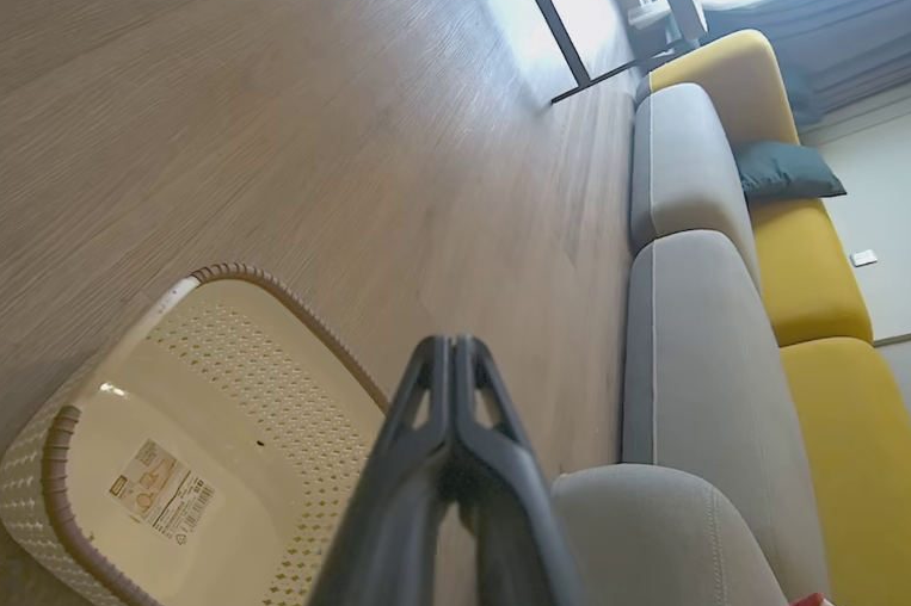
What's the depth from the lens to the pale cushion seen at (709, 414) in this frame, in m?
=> about 1.250 metres
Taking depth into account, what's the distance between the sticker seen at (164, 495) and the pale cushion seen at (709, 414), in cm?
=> about 109.7 centimetres
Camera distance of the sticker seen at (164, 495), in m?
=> about 0.482 metres
